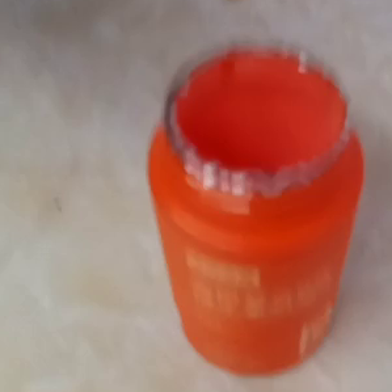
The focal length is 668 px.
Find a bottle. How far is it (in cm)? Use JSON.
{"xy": [257, 222], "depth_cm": 14.2}
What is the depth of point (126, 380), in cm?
20.6
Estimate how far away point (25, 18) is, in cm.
30.9
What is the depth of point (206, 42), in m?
0.306
